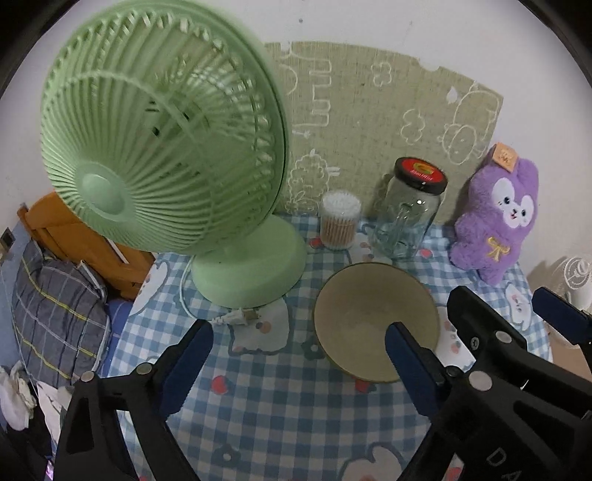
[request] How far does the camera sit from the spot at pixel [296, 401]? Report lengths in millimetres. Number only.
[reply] 206
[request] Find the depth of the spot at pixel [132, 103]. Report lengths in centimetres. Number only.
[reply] 5.7
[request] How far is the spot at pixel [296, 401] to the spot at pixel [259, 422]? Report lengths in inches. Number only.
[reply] 1.8
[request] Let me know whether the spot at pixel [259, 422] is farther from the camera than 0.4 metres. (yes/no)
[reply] no
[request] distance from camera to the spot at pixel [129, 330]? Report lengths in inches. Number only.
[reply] 9.7
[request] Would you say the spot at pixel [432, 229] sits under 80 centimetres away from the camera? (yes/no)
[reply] yes
